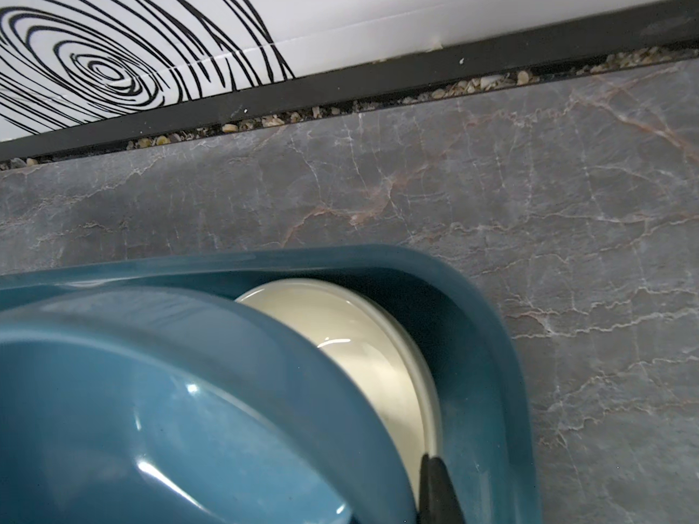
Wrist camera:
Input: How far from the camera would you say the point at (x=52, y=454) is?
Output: 11.5 cm
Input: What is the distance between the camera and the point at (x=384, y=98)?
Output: 23.8 cm
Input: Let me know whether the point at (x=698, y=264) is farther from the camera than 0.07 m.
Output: yep
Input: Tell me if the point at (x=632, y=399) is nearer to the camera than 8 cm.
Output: nope
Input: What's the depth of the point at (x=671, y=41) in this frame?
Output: 16.0 cm
